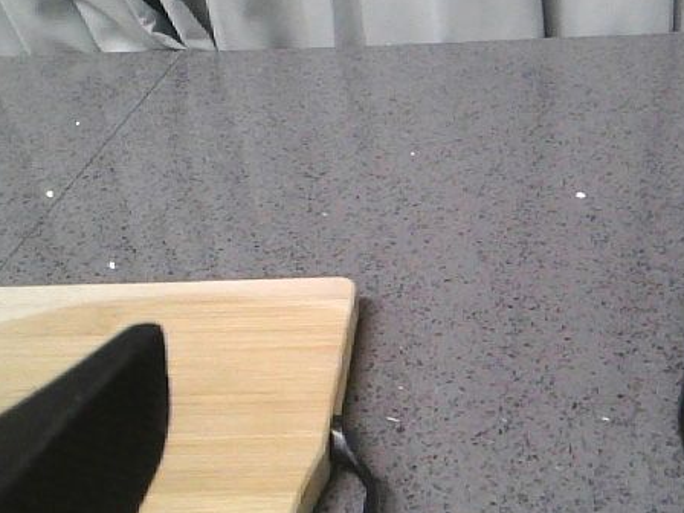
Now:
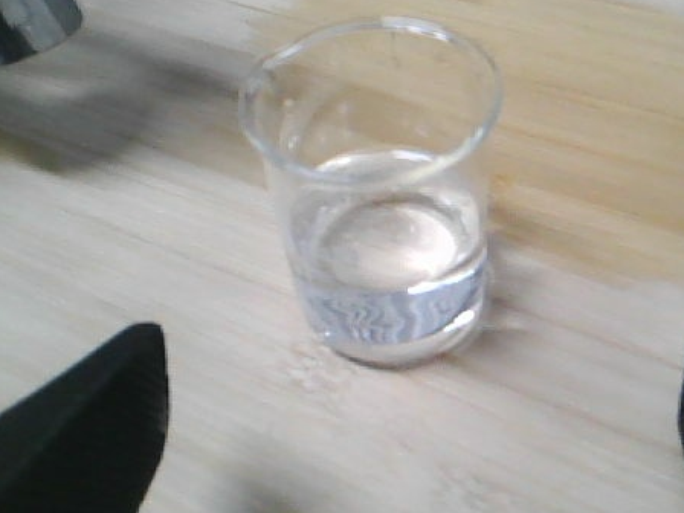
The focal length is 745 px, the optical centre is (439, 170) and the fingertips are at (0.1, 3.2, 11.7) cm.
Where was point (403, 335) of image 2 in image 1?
out of view
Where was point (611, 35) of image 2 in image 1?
[212, 333]
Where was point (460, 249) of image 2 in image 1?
out of view
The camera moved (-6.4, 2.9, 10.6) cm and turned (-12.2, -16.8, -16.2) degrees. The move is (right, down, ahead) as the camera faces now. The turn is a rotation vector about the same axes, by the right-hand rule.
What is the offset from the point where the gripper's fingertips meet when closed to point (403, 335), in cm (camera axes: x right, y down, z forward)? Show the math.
Match in image 1: out of view, so can't triangulate
Estimated depth ≈ 15.8 cm
Right of the camera = (x - centre x) · depth / focal length = (403 - 439) · 15.8 / 745 = -0.8 cm
Down from the camera = (y - centre y) · depth / focal length = (335 - 170) · 15.8 / 745 = 3.5 cm
From the fingertips = (right, down, depth) - fingertips = (-0.8, 3.5, 15.8) - (0.1, 3.2, 11.7) = (-0.9, 0.3, 4.1) cm
Between the fingers? no
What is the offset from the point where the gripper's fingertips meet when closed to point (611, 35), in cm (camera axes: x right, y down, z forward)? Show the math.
Match in image 1: (212, 333)
Lens distortion: small
Without the rotation = (212, 333) rotated by (12.2, 16.8, 16.2) degrees = (425, 134)
Disparity in x = 425 - 611 = -186 px
Pixels from centre = 425 - 439 = -14 px
Depth = (focal length · move right - pixels from centre · move ahead) / disparity = (745 · (-6.4) - (-14) · 10.6) / (-186) = (-4768 - (-148.4)) / (-186) = -4619.6 / (-186) = 24.8 cm
Right of the camera = (x - centre x) · depth / focal length = (611 - 439) · 24.8 / 745 = 5.7 cm
Down from the camera = (y - centre y) · depth / focal length = (35 - 170) · 24.8 / 745 = -4.5 cm
From the fingertips = (right, down, depth) - fingertips = (5.7, -4.5, 24.8) - (0.1, 3.2, 11.7) = (5.6, -7.7, 13.1) cm
Between the fingers? no
